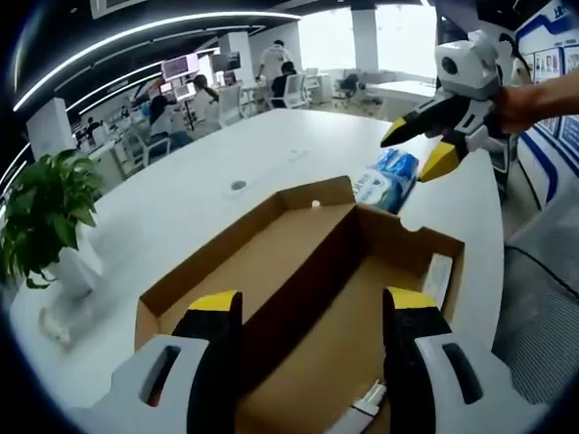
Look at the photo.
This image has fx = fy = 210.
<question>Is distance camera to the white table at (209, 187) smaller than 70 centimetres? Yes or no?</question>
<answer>yes</answer>
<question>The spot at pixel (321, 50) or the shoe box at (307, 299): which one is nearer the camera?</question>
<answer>the shoe box at (307, 299)</answer>
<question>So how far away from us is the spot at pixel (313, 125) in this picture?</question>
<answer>79.3 centimetres</answer>
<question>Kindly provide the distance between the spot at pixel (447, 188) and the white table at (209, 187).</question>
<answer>60.0 centimetres</answer>
